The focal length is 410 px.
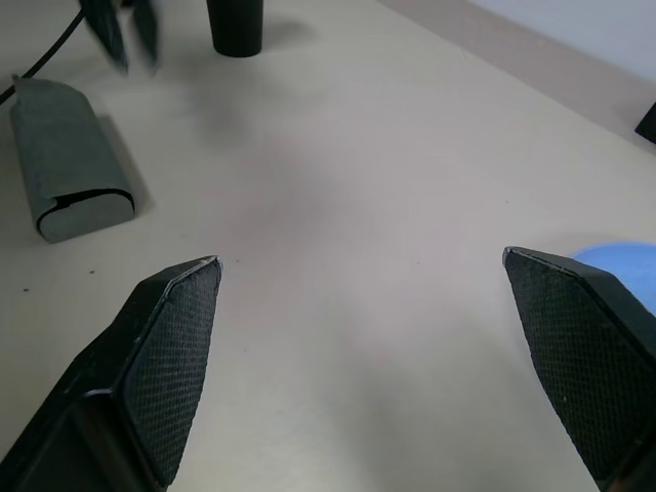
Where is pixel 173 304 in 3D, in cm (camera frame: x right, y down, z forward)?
(-2.7, 1.1, 7.3)

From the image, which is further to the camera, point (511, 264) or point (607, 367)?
point (511, 264)

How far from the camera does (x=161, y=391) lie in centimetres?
6.6

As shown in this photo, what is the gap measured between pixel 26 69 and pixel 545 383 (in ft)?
1.718

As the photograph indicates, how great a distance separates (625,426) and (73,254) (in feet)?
0.985

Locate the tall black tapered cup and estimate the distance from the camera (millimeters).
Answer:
(234, 24), 459 millimeters

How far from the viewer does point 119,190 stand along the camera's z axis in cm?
28.0

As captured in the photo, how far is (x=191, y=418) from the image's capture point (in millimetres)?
77

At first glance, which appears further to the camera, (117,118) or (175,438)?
(117,118)

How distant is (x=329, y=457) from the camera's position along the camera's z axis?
194mm

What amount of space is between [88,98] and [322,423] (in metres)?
0.377

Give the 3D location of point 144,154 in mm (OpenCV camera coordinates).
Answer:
(-157, -78, 347)

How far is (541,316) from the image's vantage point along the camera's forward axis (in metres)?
0.085

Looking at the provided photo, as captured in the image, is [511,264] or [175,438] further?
[511,264]

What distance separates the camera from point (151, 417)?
62 millimetres

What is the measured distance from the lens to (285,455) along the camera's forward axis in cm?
19.3

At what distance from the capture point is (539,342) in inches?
3.36
